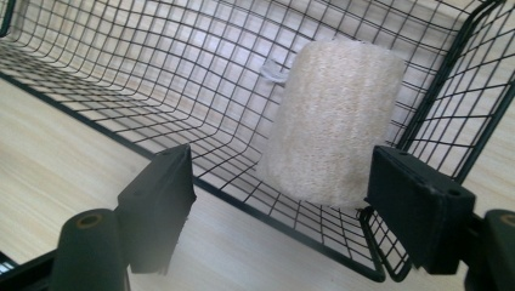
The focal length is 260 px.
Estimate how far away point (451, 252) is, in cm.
6.5
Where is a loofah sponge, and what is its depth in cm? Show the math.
Position in the image: (344, 81)
Opposite edges: (306, 200), (353, 41)
Size in pixels = √((353 - 306)² + (200 - 41)²) = 166 px
True size ≈ 7.8 cm
Distance = focal length × true size / size in pixels = 260 × 7.8 / 166 = 12.2 cm
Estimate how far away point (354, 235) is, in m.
0.184
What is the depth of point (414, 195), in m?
0.072
